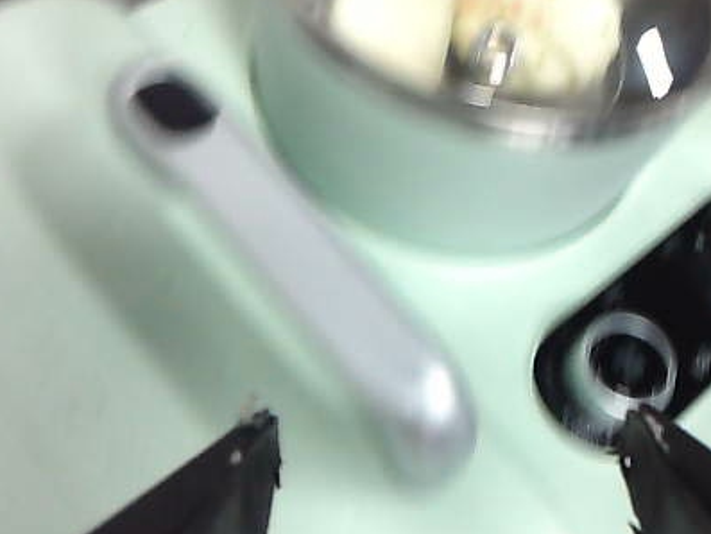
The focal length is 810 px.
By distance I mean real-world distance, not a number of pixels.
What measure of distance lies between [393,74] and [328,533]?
4.64 inches

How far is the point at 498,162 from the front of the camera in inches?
8.59

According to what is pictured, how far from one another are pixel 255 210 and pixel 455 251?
0.297 ft

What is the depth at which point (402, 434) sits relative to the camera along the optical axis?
7.70 inches

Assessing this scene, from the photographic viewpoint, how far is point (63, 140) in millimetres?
251

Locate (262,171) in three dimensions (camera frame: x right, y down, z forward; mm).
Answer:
(-23, -24, 210)

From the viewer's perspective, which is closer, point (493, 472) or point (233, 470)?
point (233, 470)

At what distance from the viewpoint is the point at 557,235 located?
276 mm

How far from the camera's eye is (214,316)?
0.763 ft

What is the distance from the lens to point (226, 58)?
1.004 feet

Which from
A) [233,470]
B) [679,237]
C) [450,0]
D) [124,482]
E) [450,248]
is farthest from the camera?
[679,237]

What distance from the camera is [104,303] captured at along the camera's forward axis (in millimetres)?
232

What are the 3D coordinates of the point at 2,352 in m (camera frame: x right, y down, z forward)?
(-0.090, 0.022, 0.225)

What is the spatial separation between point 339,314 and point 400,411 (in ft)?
0.089

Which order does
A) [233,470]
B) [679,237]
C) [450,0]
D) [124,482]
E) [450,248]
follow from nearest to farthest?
[233,470], [124,482], [450,0], [450,248], [679,237]

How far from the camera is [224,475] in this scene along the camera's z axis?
0.102 meters

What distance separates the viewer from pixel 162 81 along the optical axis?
0.218m

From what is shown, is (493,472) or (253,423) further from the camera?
(493,472)

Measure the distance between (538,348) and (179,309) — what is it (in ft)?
0.385

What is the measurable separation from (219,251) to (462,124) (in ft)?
0.266

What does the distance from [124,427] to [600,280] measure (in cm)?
16.5

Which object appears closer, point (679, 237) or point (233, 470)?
point (233, 470)

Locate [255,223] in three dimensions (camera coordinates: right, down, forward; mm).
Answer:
(-25, -11, 206)
